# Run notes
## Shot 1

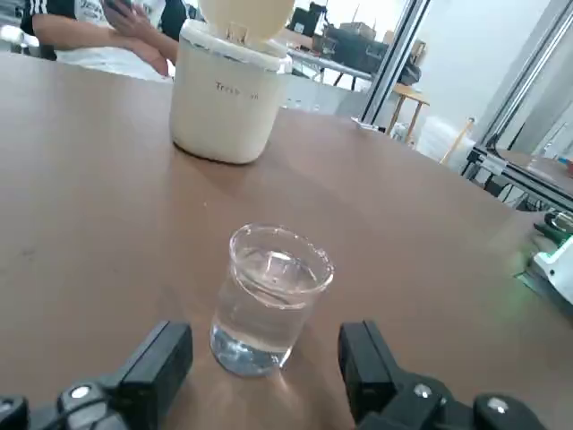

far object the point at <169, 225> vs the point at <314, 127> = The point at <314, 127>.
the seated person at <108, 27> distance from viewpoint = 1072mm.
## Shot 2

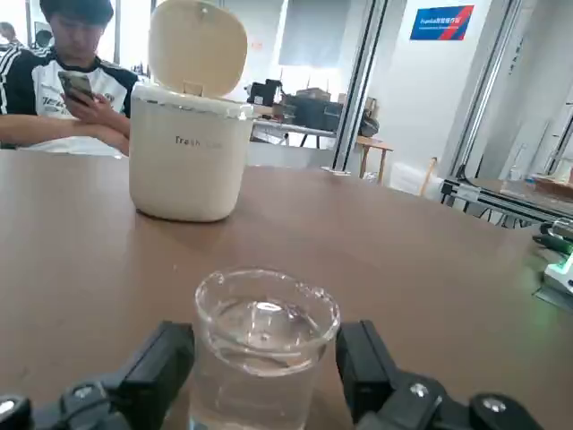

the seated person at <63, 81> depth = 985mm.
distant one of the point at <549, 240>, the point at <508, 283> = The point at <549, 240>.
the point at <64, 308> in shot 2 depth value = 218mm.
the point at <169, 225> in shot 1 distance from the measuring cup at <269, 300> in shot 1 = 159mm.
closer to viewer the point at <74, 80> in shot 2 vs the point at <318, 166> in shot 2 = The point at <74, 80> in shot 2.
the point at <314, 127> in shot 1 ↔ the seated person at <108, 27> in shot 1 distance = 816mm.
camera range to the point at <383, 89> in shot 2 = 4064mm.
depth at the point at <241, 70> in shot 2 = 436mm.
